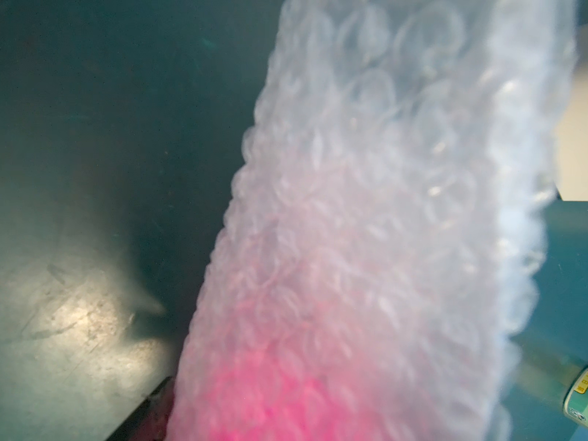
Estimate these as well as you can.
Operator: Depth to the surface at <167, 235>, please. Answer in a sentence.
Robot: It's 9.6 centimeters away.
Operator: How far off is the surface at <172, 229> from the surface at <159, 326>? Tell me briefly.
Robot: 4.2 centimeters or so.
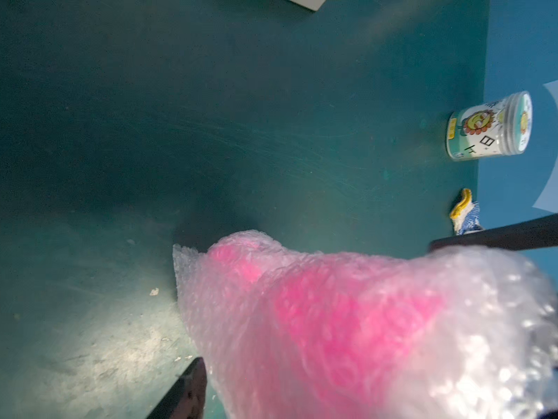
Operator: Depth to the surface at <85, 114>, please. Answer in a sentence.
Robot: It's 14.6 centimeters away.
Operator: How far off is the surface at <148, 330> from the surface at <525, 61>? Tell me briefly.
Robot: 68.2 centimeters or so.
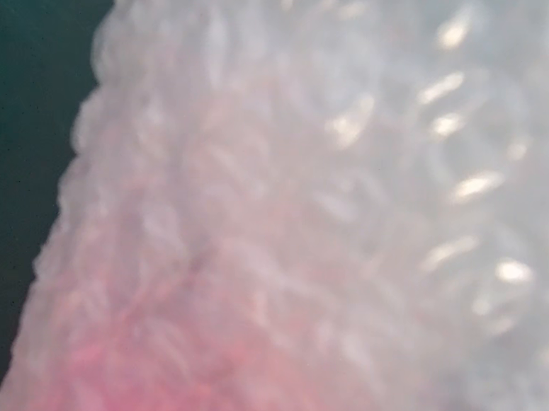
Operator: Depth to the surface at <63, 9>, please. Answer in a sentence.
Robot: It's 9.8 centimeters away.
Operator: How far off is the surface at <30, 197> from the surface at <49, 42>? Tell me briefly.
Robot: 3.4 centimeters or so.
